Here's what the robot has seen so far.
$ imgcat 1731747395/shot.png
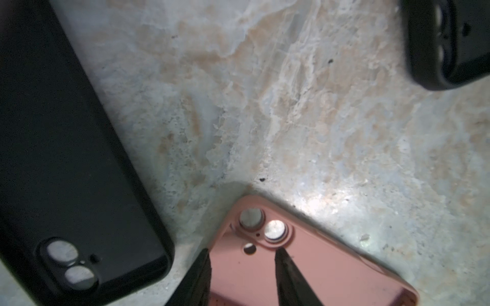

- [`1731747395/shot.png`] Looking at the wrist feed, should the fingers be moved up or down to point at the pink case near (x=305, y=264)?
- Shift down, then it points at the pink case near (x=305, y=264).
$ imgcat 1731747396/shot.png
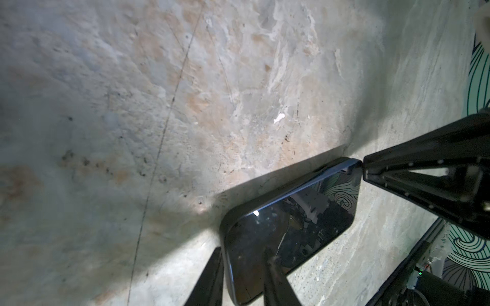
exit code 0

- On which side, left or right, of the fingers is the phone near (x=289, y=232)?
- I'd say right.
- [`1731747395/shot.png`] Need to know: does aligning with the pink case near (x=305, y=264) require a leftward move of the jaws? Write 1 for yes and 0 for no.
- 0
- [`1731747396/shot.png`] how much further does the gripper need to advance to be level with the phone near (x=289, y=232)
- 1 inch more.
